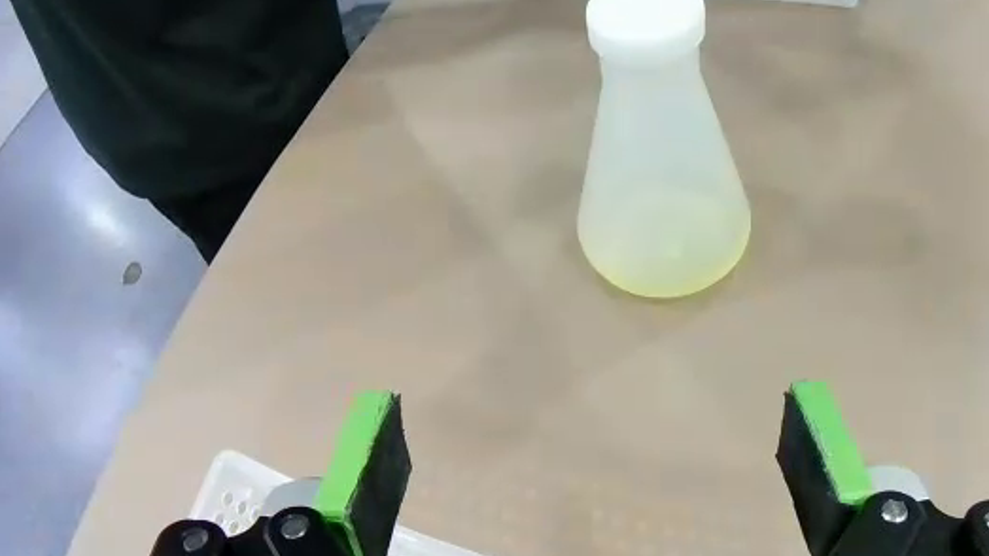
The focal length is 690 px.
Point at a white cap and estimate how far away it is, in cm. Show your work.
Location: (643, 19)
Opposite edges: (587, 19), (704, 19)
Apparent size = 704 - 587 = 117 px
Actual size: about 5.0 cm
Depth = focal length * actual size / apparent size = 690 * 5.0 / 117 = 29.5 cm
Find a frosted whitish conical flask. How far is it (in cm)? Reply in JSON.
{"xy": [664, 210], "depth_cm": 34.9}
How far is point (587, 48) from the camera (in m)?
0.55
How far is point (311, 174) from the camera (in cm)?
49.7
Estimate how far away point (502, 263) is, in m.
0.42
